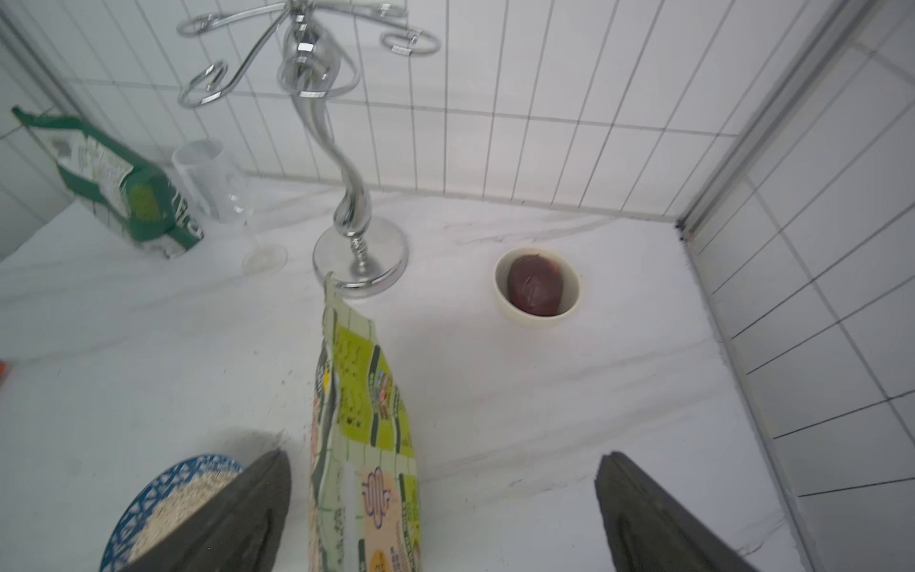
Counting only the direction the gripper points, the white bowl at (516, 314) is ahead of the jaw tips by 28.1 centimeters.
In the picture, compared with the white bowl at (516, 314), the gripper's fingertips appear lower.
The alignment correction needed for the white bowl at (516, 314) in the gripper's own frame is 8.6 centimeters to the right and 12.0 centimeters down.
